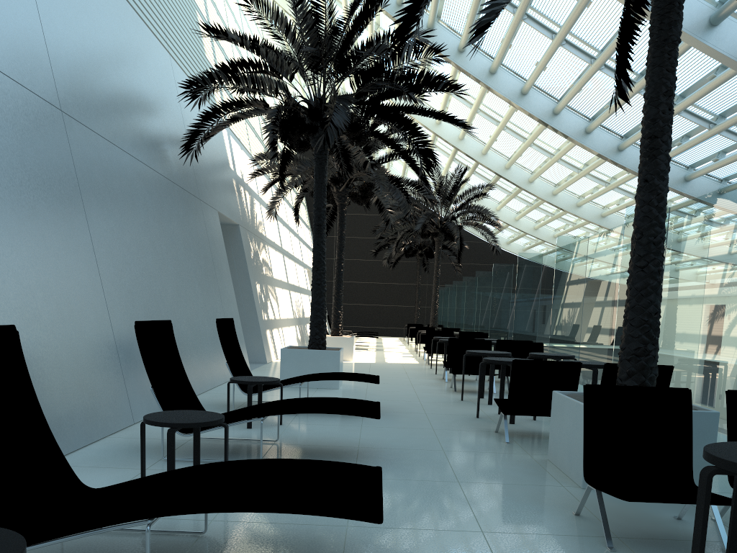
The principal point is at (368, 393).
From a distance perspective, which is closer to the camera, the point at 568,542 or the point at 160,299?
the point at 568,542

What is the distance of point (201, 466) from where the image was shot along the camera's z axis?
137 inches

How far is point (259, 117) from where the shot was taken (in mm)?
21524

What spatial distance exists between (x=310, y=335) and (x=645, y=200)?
6758 millimetres

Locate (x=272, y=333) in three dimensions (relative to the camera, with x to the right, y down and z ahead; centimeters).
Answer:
(-251, -157, 1638)

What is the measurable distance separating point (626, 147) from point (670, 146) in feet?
40.1

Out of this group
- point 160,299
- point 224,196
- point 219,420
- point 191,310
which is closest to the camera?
point 219,420

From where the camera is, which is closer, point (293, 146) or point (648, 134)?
point (648, 134)

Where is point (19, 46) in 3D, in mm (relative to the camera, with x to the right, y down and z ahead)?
(-3199, -3174, 5744)

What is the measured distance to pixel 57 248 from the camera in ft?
19.0

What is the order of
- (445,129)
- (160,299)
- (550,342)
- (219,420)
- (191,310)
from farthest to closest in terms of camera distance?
(445,129) → (550,342) → (191,310) → (160,299) → (219,420)

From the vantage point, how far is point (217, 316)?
36.5 ft

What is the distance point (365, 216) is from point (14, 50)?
29970 mm

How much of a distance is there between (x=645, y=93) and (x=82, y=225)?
537cm

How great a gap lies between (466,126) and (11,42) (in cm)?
683

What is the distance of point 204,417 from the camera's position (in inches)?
174

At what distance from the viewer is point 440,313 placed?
1182 inches

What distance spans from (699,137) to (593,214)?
8589 mm

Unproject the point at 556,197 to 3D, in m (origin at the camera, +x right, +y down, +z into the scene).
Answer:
(6.66, -6.92, 22.20)

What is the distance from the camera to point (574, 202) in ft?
72.9

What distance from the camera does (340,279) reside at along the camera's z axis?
652 inches

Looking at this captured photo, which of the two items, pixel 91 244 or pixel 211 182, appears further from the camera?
pixel 211 182

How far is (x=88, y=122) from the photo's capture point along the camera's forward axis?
702cm
